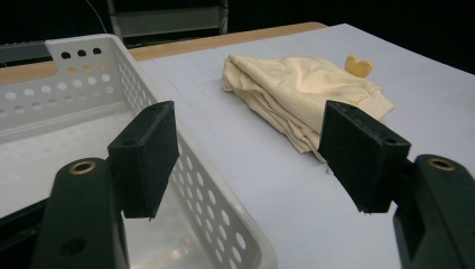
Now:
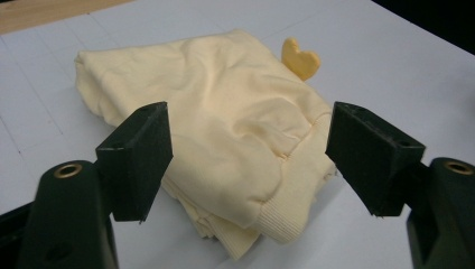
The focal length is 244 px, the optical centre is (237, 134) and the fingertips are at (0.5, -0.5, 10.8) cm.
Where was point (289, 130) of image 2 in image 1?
[356, 94]
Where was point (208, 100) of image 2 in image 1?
[300, 85]
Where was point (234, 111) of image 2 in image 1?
[317, 91]
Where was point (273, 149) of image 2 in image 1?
[348, 100]
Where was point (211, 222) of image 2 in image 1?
[310, 137]
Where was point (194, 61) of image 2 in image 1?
[289, 66]
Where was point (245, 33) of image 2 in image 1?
[319, 57]
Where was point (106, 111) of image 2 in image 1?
[244, 83]
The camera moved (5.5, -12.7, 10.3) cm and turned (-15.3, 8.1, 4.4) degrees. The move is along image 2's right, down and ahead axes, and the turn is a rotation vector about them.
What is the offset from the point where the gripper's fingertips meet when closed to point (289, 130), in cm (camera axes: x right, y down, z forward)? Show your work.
Match in image 1: (356, 94)
Lens distortion: small
Corrected for the turn = (356, 94) rotated by (15.3, -8.1, -4.4) degrees = (318, 18)
Disparity in y = 18 − 130 = -112 px
Pixels from centre = 18 − 134 = -116 px
Depth = (focal length × move down − pixels from centre × move ahead) / disparity = (244 × (-12.7) − (-116) × 10.3) / (-112) = (-3098.8 − (-1194.8)) / (-112) = -1904 / (-112) = 17.0 cm
Right of the camera = (x − centre x) × depth / focal length = (289 − 237) × 17.0 / 244 = 3.6 cm
Down from the camera = (y − centre y) × depth / focal length = (130 − 134) × 17.0 / 244 = -0.3 cm
From the fingertips = (right, down, depth) − fingertips = (3.6, -0.3, 17.0) − (0.5, -0.5, 10.8) = (3.1, 0.2, 6.2) cm
Is that point where the fingertips would close? no
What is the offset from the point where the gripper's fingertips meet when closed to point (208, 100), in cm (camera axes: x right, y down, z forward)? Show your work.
Match in image 1: (300, 85)
Lens distortion: small
Corrected for the turn = (300, 85) rotated by (15.3, -8.1, -4.4) degrees = (262, 10)
Disparity in y = 10 − 100 = -90 px
Pixels from centre = 10 − 134 = -124 px
Depth = (focal length × move down − pixels from centre × move ahead) / disparity = (244 × (-12.7) − (-124) × 10.3) / (-90) = (-3098.8 − (-1277.2)) / (-90) = -1821.6 / (-90) = 20.2 cm
Right of the camera = (x − centre x) × depth / focal length = (208 − 237) × 20.2 / 244 = -2.4 cm
Down from the camera = (y − centre y) × depth / focal length = (100 − 134) × 20.2 / 244 = -2.8 cm
From the fingertips = (right, down, depth) − fingertips = (-2.4, -2.8, 20.2) − (0.5, -0.5, 10.8) = (-2.9, -2.3, 9.4) cm
Is that point where the fingertips would close? no
